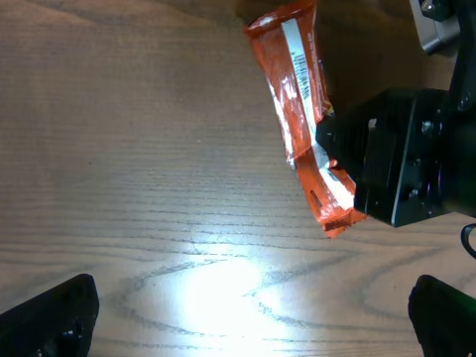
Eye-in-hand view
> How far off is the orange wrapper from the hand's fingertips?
approximately 7.0 inches
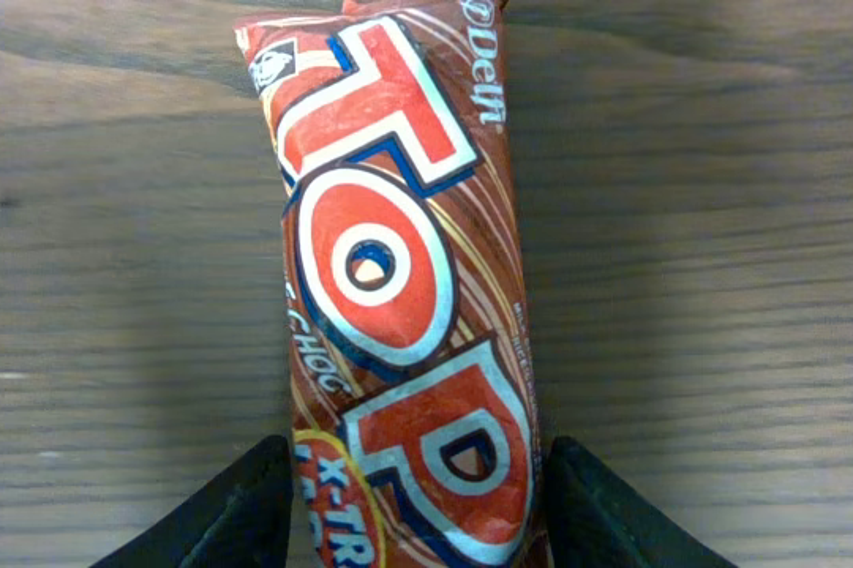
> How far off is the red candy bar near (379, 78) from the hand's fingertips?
approximately 2.7 inches
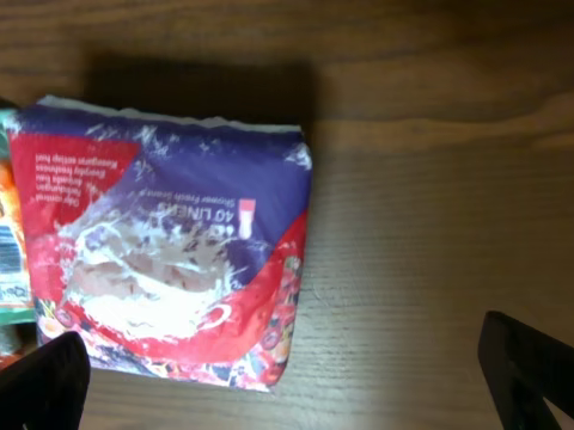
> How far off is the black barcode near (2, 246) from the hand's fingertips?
approximately 6.3 inches
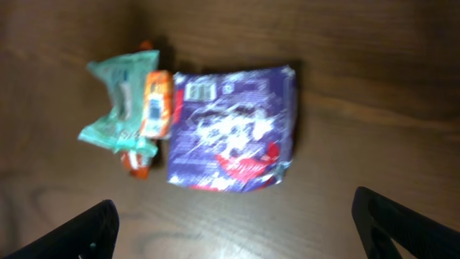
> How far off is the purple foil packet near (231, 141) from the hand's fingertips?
approximately 4.9 inches
